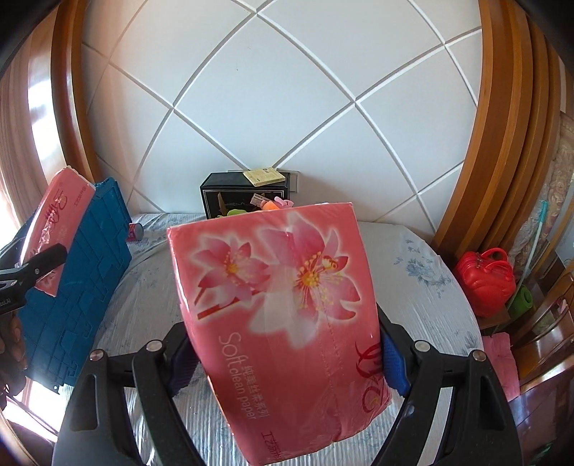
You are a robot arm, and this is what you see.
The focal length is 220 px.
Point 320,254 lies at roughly 8.7 centimeters from the camera.
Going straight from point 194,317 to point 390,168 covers 79.5 centimeters.
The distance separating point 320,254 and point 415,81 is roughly 75.2 centimeters.
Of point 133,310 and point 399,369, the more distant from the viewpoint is point 133,310.
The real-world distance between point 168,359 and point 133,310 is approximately 61.3 centimeters.
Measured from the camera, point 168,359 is 6.5 centimeters away.
